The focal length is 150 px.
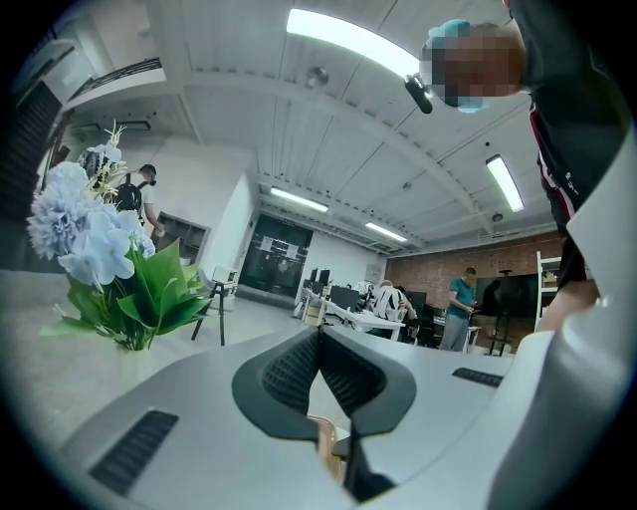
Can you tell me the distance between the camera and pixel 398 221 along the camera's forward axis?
386.9cm

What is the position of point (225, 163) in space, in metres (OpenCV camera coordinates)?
(-1.658, -1.601, 2.194)

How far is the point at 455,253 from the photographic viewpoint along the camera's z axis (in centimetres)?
346.7

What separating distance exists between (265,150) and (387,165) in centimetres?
223.3

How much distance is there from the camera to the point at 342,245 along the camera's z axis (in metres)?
5.18

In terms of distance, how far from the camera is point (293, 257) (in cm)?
501.5

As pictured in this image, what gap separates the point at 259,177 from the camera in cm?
317.7

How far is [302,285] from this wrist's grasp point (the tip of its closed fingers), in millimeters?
4926

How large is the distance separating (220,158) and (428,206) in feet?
14.18

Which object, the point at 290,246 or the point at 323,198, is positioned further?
the point at 290,246

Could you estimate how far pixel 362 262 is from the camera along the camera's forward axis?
5304 millimetres

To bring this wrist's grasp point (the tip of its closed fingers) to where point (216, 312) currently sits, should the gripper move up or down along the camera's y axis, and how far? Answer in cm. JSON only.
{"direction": "down", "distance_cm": 98.5}

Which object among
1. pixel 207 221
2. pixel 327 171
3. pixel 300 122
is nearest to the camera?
pixel 300 122

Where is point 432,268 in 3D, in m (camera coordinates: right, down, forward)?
(3.615, 0.469, 4.119)

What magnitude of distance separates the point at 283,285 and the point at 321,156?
3877mm

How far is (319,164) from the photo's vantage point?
2.59 metres

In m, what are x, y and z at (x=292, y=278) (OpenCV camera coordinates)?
(-0.886, 0.823, 4.928)

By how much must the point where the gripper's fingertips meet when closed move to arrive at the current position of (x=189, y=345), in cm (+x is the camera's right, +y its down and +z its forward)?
(-144.4, 96.5, 110.3)

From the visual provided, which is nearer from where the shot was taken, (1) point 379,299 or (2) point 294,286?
(1) point 379,299

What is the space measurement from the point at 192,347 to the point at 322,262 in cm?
406.9

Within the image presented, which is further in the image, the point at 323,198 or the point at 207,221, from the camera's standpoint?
the point at 323,198

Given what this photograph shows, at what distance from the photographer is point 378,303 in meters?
1.76

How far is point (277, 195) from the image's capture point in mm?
4045

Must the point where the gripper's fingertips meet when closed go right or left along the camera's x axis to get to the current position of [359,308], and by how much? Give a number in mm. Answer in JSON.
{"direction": "right", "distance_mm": 538}

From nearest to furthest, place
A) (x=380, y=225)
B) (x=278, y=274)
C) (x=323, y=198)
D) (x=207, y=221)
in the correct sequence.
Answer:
(x=207, y=221), (x=323, y=198), (x=380, y=225), (x=278, y=274)

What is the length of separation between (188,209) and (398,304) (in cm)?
339.4

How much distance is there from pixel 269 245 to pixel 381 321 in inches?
167.27
